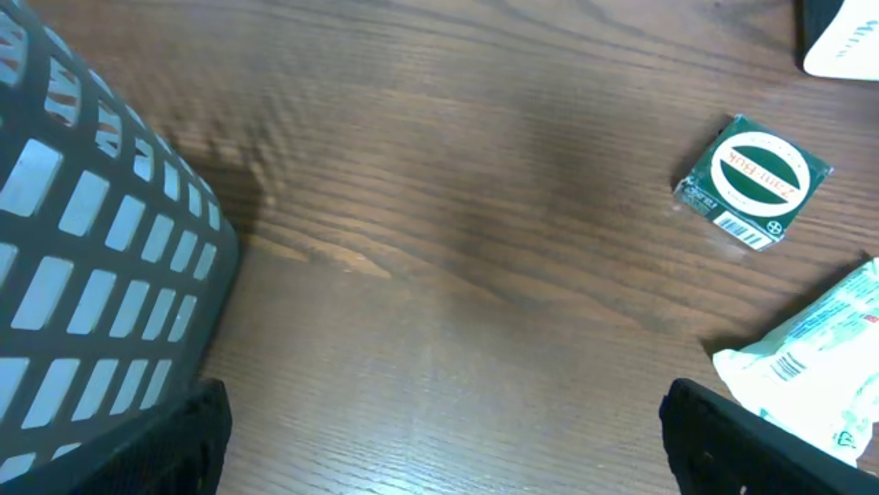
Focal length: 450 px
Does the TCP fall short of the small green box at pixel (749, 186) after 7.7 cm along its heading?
yes
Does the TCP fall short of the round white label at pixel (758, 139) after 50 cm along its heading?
no
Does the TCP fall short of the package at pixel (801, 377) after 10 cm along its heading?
yes
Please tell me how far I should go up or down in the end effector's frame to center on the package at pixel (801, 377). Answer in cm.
Move 11.1 cm down.
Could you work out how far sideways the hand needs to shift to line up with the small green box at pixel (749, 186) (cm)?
18.9 cm right or so.
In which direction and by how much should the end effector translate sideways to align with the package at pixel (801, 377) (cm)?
From here, 21.3 cm right.
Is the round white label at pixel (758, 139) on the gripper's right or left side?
The answer is right.
